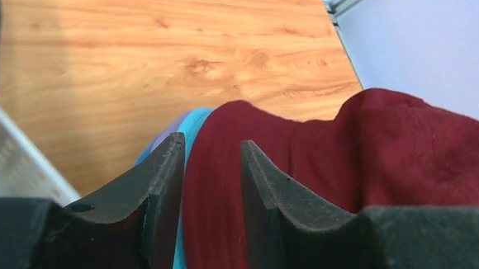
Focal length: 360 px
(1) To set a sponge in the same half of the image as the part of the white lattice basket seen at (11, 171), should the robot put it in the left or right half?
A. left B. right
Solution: A. left
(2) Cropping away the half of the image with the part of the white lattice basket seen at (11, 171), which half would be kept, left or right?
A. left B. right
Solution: B. right
